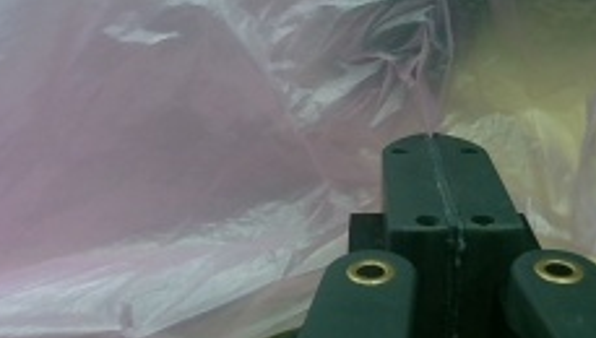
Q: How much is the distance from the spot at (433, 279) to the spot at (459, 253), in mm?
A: 6 mm.
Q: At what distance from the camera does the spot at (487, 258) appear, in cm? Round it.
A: 8 cm.
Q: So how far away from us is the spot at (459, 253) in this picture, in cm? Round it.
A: 8 cm.
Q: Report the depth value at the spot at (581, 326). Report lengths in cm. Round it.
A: 6 cm.
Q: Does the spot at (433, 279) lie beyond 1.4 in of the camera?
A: Yes.
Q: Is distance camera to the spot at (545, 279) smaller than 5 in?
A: Yes.
